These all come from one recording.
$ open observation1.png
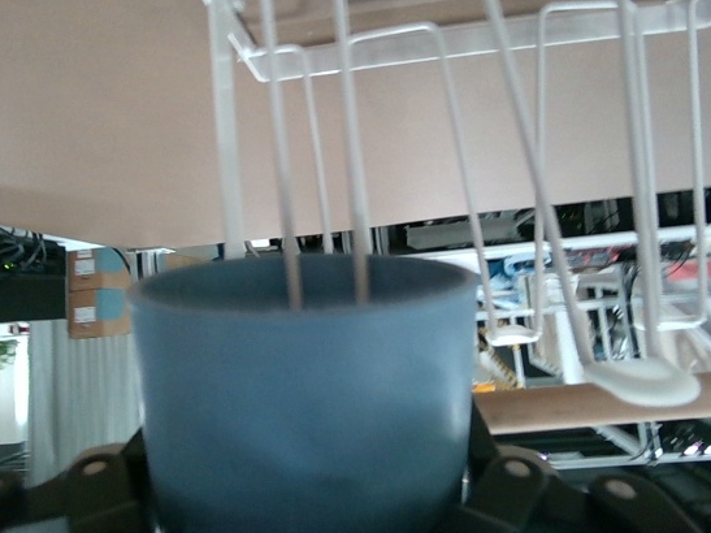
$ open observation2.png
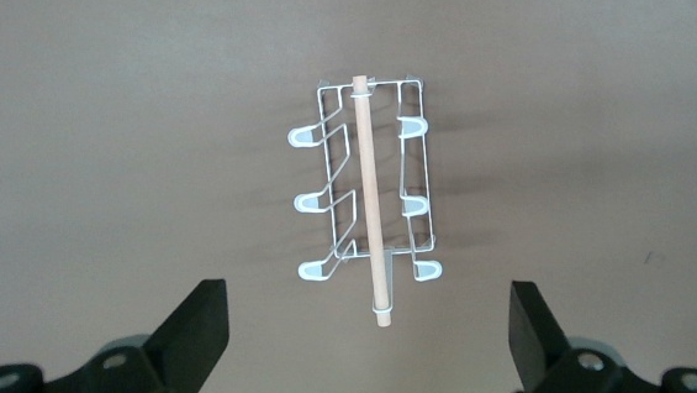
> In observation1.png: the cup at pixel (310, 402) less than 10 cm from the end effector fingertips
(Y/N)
Y
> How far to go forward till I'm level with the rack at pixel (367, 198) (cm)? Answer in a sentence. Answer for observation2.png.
The along-axis distance from the fingertips to the rack at pixel (367, 198) works out to 29.6 cm.
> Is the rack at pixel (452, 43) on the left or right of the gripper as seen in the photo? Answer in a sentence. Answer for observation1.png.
The side of the gripper that the rack at pixel (452, 43) is on is the right.
